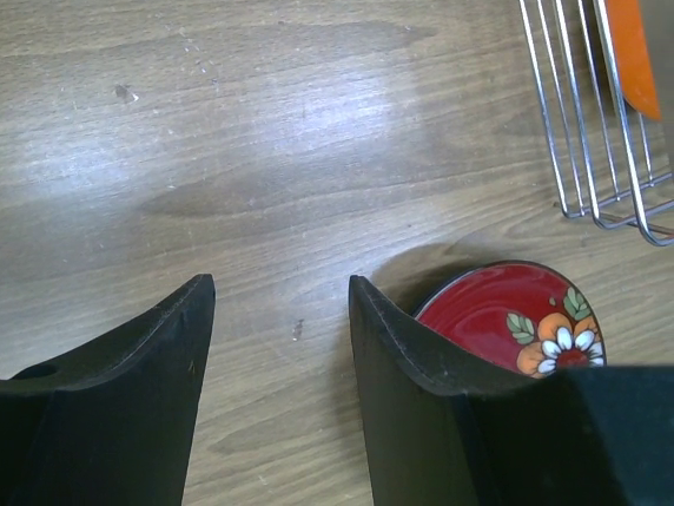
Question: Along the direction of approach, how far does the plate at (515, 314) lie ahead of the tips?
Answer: Around 2.1 inches

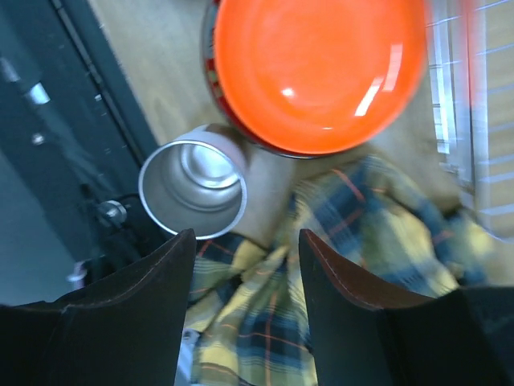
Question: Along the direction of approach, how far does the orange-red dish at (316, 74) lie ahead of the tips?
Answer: Around 5.6 inches

